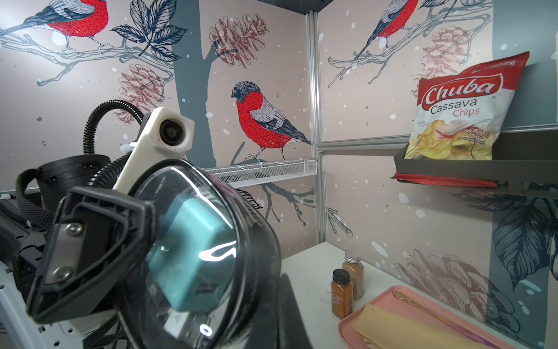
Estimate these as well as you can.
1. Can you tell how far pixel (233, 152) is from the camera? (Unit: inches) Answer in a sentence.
The camera is 28 inches from pixel (233, 152).
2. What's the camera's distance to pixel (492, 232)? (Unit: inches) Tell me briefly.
18 inches from the camera.
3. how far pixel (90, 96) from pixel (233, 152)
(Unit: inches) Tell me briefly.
Estimated: 16 inches.
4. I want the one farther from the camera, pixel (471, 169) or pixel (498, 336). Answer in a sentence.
Pixel (498, 336) is further away.
